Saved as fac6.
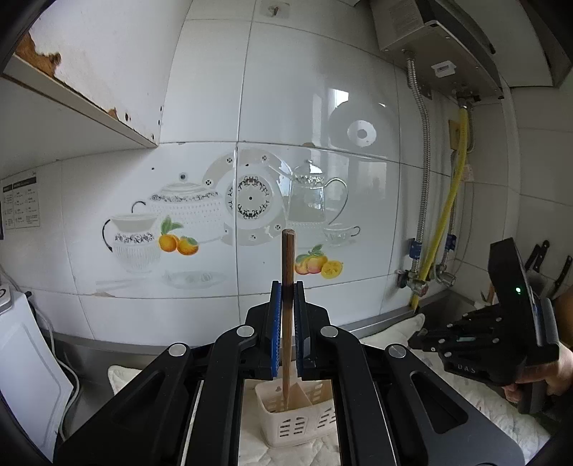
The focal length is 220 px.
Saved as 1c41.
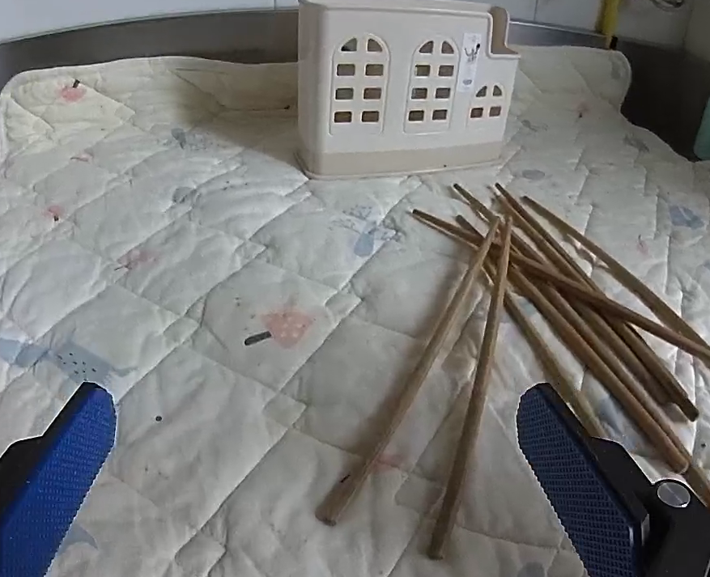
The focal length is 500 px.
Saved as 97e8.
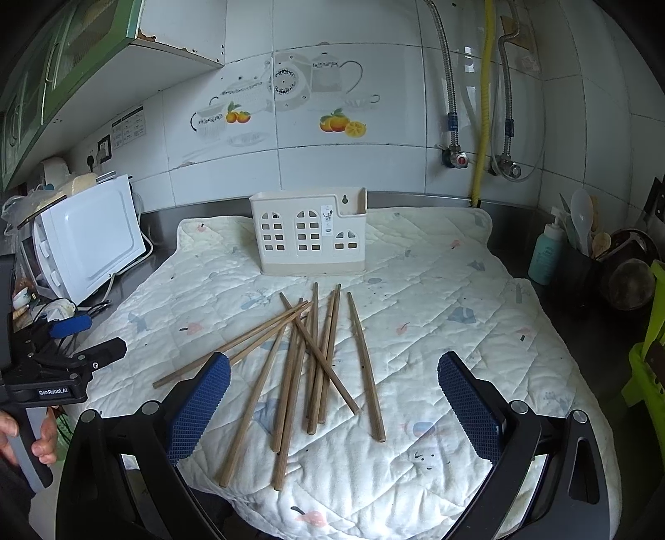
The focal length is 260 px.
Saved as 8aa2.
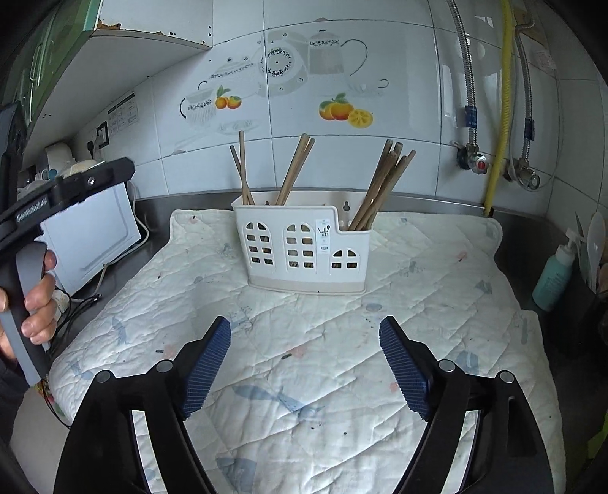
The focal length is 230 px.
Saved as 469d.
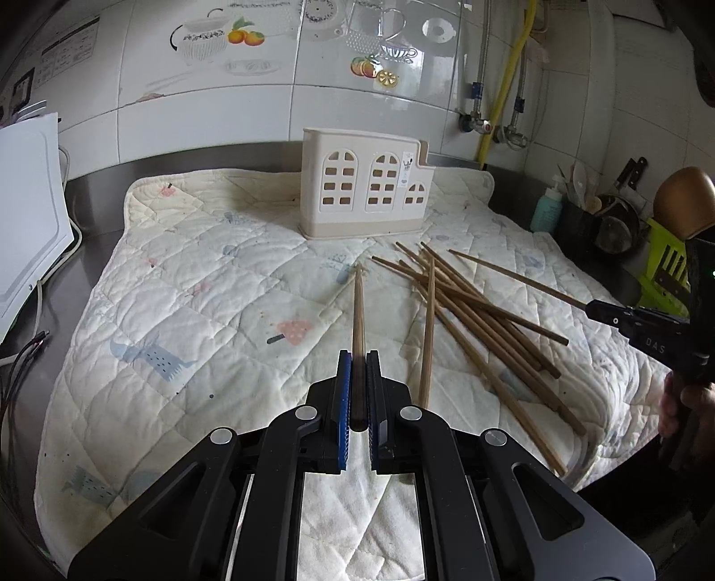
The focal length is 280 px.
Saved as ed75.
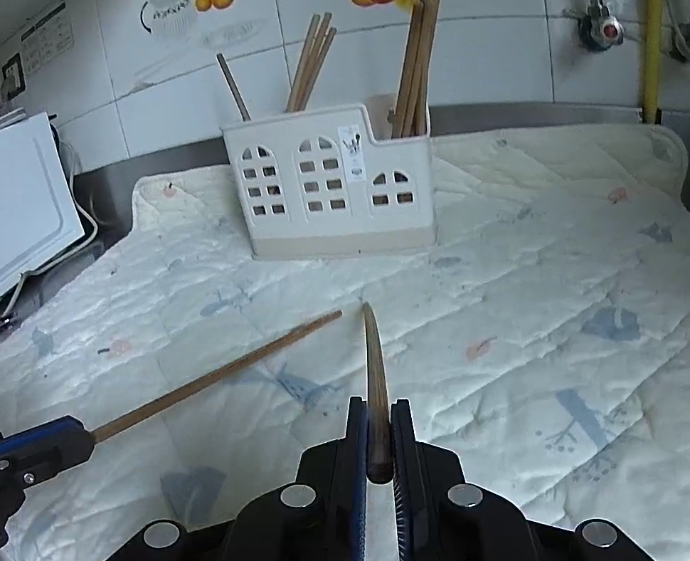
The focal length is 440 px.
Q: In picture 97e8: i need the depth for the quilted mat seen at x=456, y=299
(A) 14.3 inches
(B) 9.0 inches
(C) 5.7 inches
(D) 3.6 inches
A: A
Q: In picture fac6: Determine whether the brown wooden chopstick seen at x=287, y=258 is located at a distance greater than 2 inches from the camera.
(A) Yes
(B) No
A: A
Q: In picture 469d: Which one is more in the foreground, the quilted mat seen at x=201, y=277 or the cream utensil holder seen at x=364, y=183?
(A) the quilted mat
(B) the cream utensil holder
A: A
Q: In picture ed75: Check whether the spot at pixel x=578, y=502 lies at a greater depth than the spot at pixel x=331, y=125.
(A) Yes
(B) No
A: B
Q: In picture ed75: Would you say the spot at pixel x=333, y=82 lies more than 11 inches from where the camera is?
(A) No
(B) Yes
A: B
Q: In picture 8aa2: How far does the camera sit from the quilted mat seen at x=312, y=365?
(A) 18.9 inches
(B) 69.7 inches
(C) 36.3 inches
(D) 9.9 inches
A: D
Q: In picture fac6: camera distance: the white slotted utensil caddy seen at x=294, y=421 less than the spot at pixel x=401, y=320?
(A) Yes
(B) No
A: A
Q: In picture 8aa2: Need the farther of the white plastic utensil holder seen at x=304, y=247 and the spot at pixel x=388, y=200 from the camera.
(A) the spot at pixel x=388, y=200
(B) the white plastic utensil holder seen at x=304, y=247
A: A
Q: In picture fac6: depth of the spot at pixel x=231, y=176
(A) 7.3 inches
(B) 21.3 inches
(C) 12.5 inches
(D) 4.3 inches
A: C
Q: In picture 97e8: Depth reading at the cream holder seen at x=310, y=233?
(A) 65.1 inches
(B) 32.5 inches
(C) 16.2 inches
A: C
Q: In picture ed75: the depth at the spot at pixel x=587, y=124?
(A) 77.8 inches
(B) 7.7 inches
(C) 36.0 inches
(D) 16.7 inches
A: D
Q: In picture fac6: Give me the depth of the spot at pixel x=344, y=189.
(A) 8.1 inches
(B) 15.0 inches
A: B
